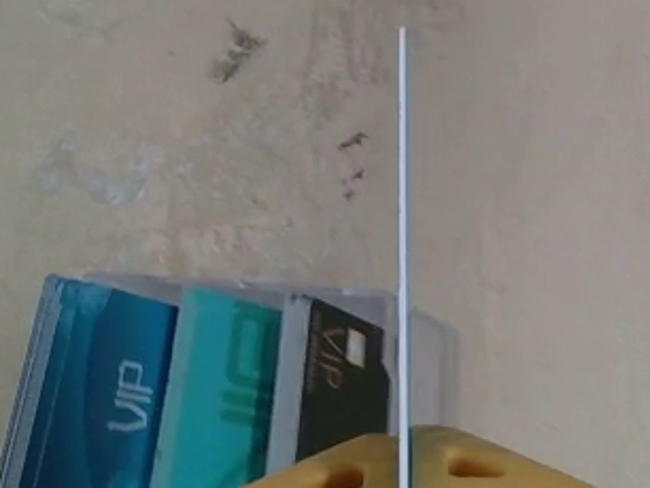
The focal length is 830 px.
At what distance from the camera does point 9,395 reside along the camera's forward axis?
1.109ft

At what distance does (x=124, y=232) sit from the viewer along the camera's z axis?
355 mm

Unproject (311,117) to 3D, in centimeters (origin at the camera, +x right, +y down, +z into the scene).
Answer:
(-0.6, -5.5, 35.7)

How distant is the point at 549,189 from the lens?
0.322m

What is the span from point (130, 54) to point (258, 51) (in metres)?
0.062

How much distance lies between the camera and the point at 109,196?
1.193 feet

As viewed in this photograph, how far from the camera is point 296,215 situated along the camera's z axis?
34.1 centimetres

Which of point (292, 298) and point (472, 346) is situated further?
point (472, 346)

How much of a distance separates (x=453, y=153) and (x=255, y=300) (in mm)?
109

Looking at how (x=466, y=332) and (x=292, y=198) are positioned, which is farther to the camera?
(x=292, y=198)

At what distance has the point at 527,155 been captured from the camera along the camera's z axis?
329 millimetres

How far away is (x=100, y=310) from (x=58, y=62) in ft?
0.591

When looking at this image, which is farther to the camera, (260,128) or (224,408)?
(260,128)

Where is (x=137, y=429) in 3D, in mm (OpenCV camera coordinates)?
(-57, 56, 264)

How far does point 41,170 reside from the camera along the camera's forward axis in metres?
0.376

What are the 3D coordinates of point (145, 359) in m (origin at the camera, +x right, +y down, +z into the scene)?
(-0.056, 0.036, 0.271)

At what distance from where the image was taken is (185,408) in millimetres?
259

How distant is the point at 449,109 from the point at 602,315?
0.107 meters

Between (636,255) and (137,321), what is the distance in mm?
180

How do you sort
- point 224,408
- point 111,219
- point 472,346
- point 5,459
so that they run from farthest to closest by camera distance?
point 111,219 → point 472,346 → point 224,408 → point 5,459

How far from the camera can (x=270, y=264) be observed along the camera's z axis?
13.20 inches

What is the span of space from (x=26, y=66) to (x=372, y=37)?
0.550ft

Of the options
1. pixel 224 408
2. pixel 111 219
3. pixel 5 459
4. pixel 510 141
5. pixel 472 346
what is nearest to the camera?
pixel 5 459
